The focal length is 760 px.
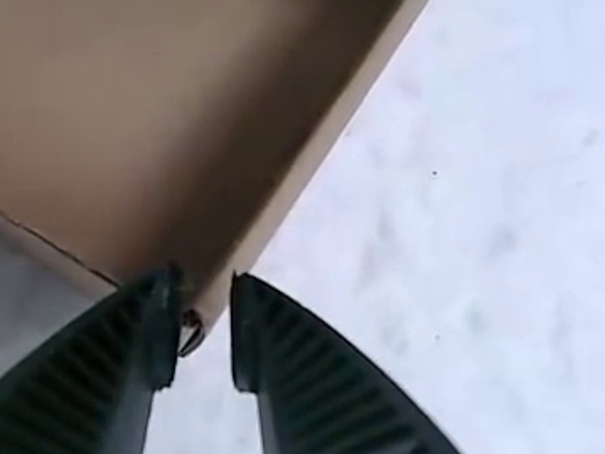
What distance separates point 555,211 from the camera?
0.754 ft

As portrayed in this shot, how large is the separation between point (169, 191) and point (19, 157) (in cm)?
4.1

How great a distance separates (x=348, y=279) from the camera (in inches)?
8.25

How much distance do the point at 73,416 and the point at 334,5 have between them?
16.5 centimetres

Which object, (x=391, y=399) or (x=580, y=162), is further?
(x=580, y=162)

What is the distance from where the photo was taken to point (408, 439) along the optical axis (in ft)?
0.33

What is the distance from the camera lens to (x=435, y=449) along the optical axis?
0.320 ft

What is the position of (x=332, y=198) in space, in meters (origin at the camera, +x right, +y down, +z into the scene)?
(0.009, -0.008, 0.216)

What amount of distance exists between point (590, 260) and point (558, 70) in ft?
0.20

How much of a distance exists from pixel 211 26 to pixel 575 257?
0.12m

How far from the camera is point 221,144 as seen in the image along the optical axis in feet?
0.69

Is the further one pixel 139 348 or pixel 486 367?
pixel 486 367

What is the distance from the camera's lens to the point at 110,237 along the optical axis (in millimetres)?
197

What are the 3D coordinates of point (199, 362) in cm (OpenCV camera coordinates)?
(-2.6, 3.5, 19.5)

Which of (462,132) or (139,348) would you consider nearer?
(139,348)

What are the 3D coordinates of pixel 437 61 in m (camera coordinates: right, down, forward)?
(0.041, -0.051, 0.237)

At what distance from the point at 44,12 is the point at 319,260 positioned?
10.4cm

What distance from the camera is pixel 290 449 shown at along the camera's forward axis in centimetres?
9.8

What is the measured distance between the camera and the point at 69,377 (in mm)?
110

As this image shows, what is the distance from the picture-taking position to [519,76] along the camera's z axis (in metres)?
0.24

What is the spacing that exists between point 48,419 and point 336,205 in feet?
0.42
